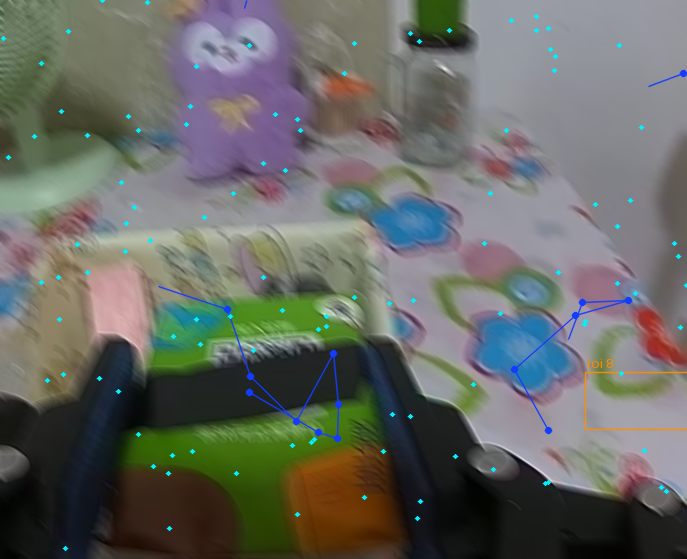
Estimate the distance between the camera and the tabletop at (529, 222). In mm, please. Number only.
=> 506
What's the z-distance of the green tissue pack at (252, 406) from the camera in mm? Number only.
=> 106
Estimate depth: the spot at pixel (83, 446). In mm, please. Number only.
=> 81
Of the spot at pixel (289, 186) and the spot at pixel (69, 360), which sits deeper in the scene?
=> spot at pixel (289, 186)
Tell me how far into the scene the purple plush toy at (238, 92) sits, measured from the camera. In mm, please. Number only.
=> 541
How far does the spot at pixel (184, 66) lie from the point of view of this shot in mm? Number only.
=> 552
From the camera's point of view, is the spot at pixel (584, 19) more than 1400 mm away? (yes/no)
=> No.
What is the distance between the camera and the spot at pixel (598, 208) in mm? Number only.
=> 813
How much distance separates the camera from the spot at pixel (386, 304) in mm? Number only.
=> 278
